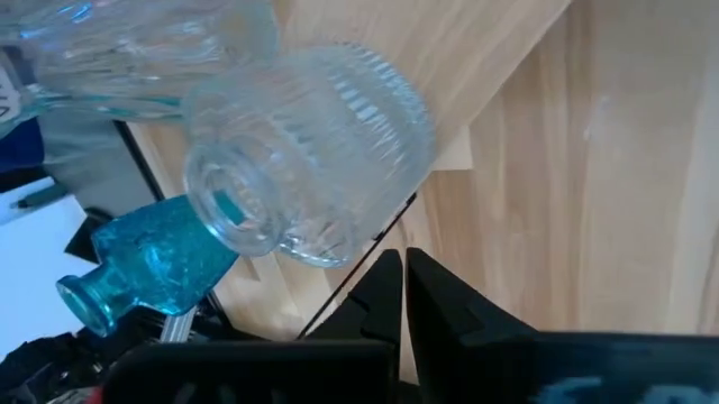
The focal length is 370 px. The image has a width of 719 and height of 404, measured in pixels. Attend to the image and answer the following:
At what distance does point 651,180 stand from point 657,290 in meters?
0.06

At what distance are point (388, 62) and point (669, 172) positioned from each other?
0.13 m

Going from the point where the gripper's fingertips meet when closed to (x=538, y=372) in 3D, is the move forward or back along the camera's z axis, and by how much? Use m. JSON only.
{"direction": "back", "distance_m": 0.073}

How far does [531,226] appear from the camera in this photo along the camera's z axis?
0.20m

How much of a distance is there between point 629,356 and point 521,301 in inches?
8.08

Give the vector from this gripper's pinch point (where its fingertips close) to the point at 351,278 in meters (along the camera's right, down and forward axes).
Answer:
(-0.023, 0.043, 0.180)

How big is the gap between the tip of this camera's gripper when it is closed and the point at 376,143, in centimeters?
4.3

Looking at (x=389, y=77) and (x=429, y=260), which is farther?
(x=389, y=77)

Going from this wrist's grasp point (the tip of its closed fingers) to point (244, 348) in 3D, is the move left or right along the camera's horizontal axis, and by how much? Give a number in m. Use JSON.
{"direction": "left", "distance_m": 0.022}

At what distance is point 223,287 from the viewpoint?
407 millimetres

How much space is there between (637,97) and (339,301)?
24.9 centimetres

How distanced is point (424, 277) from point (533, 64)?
0.12 meters

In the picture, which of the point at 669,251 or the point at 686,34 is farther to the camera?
the point at 669,251

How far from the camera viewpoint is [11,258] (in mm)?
2332

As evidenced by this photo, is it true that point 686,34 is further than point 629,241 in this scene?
No

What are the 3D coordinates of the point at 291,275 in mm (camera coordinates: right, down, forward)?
(-68, 67, 329)

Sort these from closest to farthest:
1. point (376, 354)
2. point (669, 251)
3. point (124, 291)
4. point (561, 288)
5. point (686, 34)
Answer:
point (376, 354) → point (686, 34) → point (669, 251) → point (561, 288) → point (124, 291)

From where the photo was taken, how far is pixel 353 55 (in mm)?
137

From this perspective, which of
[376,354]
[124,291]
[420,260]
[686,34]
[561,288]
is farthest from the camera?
[124,291]

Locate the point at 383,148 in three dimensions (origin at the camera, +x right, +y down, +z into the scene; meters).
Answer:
(0.006, -0.018, 0.128)

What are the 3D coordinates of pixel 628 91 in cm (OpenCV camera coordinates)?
(10.6, -4.4, 14.6)

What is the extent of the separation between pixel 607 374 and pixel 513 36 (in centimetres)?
11.0

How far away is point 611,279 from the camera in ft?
0.62

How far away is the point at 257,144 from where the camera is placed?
0.364 feet

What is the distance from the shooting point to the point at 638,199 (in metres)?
0.16

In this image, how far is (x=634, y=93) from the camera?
14.5 centimetres

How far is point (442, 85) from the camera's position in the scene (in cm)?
13.5
